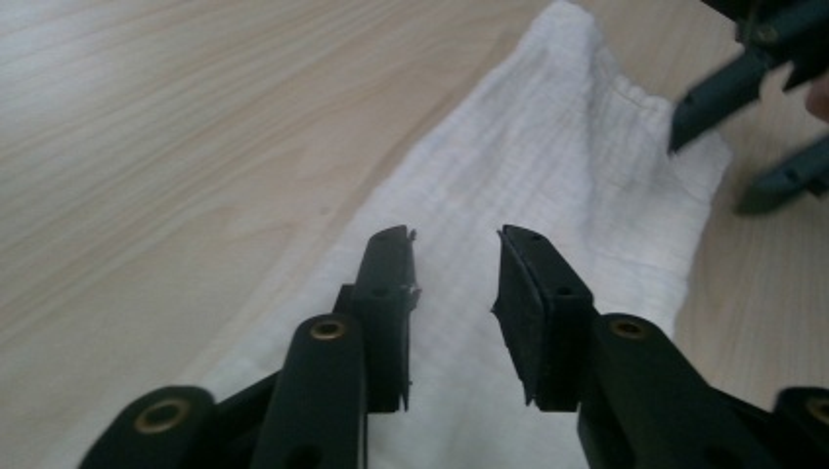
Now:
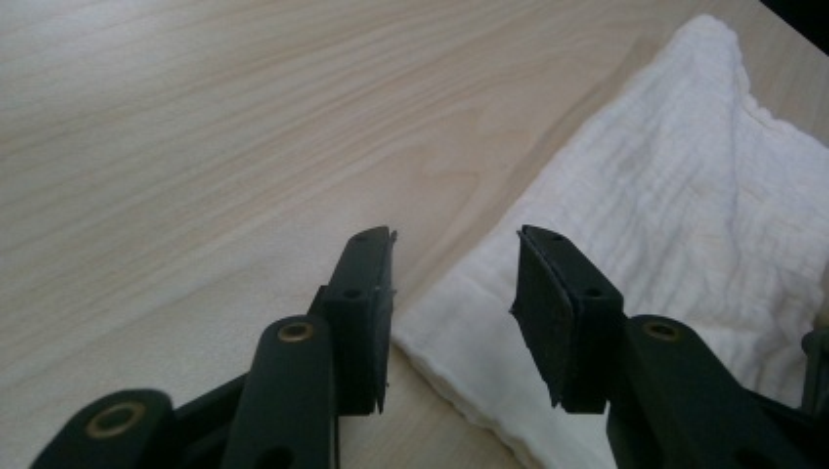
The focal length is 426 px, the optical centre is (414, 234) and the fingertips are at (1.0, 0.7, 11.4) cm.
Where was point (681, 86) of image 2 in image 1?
[532, 83]
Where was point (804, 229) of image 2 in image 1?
[673, 215]
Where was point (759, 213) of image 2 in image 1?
[627, 207]
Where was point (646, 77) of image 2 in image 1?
[487, 81]
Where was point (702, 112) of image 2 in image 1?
[557, 107]
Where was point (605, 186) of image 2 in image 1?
[423, 218]
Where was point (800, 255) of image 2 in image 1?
[668, 244]
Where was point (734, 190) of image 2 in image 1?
[590, 188]
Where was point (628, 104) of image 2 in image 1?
[460, 117]
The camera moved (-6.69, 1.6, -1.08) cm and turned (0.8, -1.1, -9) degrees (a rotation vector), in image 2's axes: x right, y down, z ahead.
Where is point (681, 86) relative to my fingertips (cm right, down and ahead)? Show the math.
Match in image 1: (532, 83)
Lens distortion: small
Corrected for the turn = (532, 83) rotated by (-0.8, 1.1, 9) degrees = (562, 110)
Shift in x = 562 - 681 = -119 px
Pixels from centre = 562 - 414 = 148 px
Depth = (focal length * move right - pixels from centre * move ahead) / shift = (426 * (-6.69) - 148 * (-1.08)) / (-119) = (-2849.94 - (-159.84)) / (-119) = -2690.1 / (-119) = 22.6 cm
Right of the camera ~ 14.3 cm
Down from the camera ~ -8.0 cm
Offset = (right, down, depth) - fingertips = (14.3, -8.0, 22.6) - (1.0, 0.7, 11.4) = (13.3, -8.7, 11.2) cm
Between the fingers? no
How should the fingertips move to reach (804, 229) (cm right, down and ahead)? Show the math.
Match in image 1: (673, 215)
Lens distortion: small
Corrected for the turn = (673, 215) rotated by (-0.8, 1.1, 9) degrees = (684, 263)
Shift in x = 684 - 804 = -120 px
Pixels from centre = 684 - 414 = 270 px
Depth = (focal length * move right - pixels from centre * move ahead) / shift = (426 * (-6.69) - 270 * (-1.08)) / (-120) = (-2849.94 - (-291.6)) / (-120) = -2558.34 / (-120) = 21.3 cm
Right of the camera ~ 19.7 cm
Down from the camera ~ -0.3 cm
Offset = (right, down, depth) - fingertips = (19.7, -0.3, 21.3) - (1.0, 0.7, 11.4) = (18.7, -1.0, 9.9) cm
Between the fingers? no
